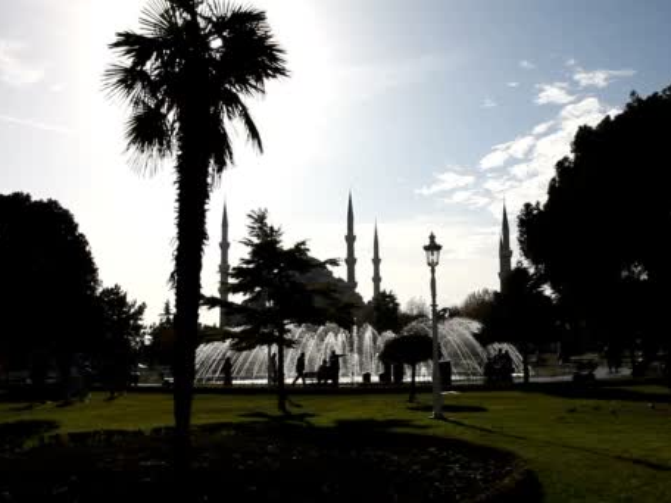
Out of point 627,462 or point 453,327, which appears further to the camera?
point 453,327

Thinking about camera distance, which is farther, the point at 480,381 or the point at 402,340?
the point at 480,381

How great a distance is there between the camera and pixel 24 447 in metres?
15.2

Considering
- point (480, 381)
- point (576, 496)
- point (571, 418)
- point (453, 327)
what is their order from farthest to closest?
point (453, 327) > point (480, 381) > point (571, 418) > point (576, 496)

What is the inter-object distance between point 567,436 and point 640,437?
1.65 meters

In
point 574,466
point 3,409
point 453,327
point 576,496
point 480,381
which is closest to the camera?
point 576,496

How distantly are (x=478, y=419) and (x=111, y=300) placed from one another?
1123 inches

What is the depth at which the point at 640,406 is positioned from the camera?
72.7ft

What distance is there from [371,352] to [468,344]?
759 centimetres

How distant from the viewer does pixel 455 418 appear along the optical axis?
749 inches

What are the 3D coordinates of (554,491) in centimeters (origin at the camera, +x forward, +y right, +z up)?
(959, 334, -367)

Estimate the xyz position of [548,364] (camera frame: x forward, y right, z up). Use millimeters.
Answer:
(77719, 26299, -13936)

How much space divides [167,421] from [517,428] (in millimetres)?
10402

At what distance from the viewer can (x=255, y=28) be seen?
12.0 metres

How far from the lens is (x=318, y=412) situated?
21972mm

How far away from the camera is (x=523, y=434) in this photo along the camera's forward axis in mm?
15459

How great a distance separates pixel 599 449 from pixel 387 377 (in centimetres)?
2275

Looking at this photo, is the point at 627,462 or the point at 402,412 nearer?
the point at 627,462

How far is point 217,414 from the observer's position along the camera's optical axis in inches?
856

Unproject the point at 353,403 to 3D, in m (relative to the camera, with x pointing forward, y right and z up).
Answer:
(25.00, 0.73, -6.02)

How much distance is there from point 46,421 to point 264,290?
8622 mm

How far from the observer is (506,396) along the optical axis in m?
27.6

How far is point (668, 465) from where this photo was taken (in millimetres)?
11292
